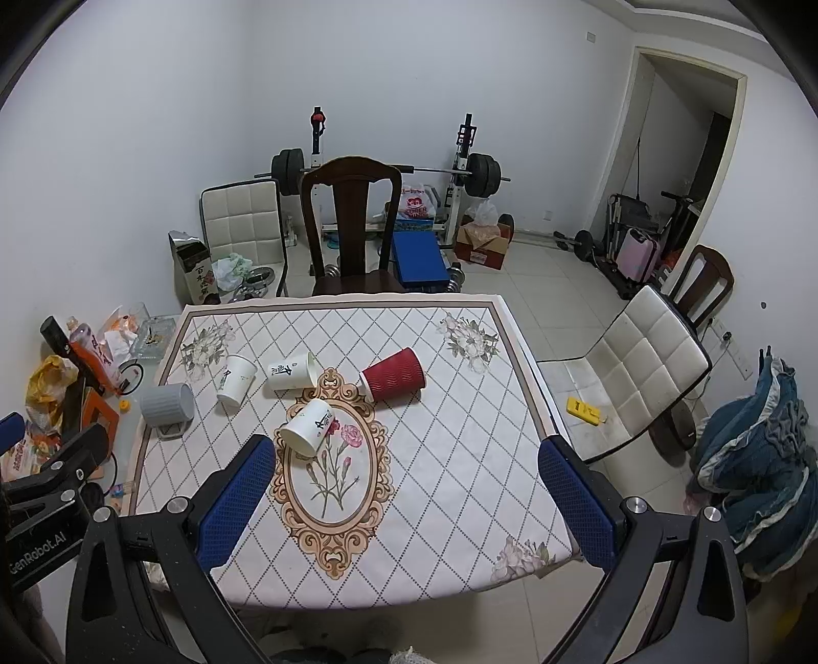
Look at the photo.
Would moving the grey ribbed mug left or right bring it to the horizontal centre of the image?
Right

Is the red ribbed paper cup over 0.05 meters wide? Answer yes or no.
Yes

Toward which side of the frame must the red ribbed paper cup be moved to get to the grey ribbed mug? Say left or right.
Left

